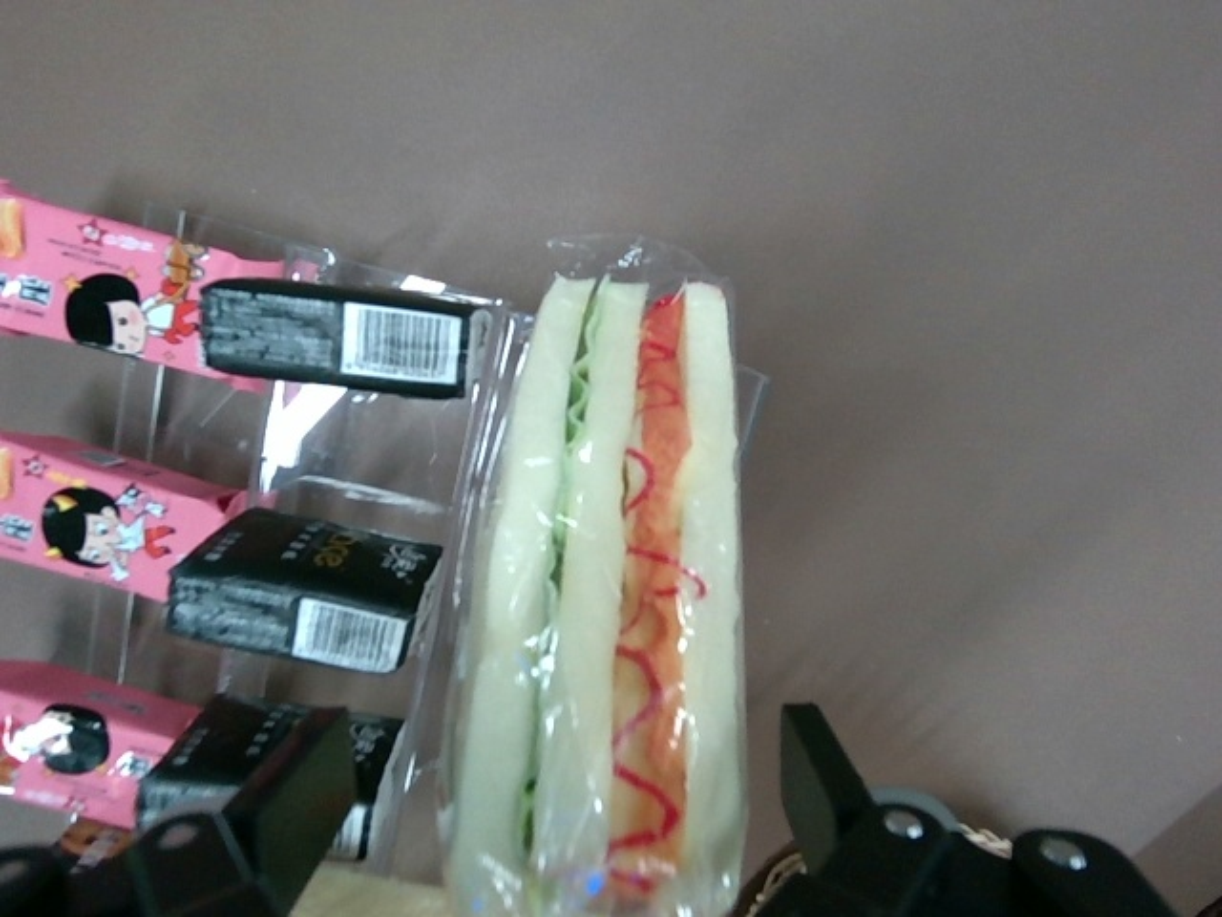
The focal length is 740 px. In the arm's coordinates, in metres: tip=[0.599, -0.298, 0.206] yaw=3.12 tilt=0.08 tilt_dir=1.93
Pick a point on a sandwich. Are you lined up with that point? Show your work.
Sandwich: at (617, 595)
Where the gripper would land: (573, 712)
Offset right in the image ≈ 0.009 m
Offset up in the image ≈ 0.027 m
Image right, in the arm's axes = (cos(yaw), sin(yaw)) = (cos(3.12), sin(3.12)) = (-1.000, 0.022)
Image up, in the arm's axes = (-sin(yaw), cos(yaw)) = (-0.022, -1.000)
Move = offset right × image right + offset up × image up = 0.009 × (-1.000, 0.022) + 0.027 × (-0.022, -1.000) = (-0.010, -0.027) m
Target = tip + move = (0.599, -0.298) + (-0.010, -0.027) = (0.589, -0.325) m
Length of the move = √((-0.010)² + (-0.027)²) = 0.029 m
Lined up (within 0.02 m)? 0.029 ≥ 0.02, so no
